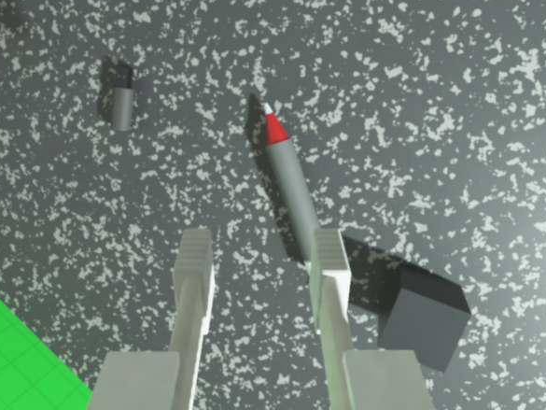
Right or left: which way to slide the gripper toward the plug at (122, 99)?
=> left
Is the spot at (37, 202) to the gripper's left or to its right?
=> left
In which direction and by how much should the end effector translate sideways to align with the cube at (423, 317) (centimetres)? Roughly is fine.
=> right: 8
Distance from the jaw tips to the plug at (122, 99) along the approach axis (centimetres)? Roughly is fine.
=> 15
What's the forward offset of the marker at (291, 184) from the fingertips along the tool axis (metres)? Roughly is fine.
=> 0.11
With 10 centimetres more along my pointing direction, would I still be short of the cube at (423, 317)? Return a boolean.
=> False
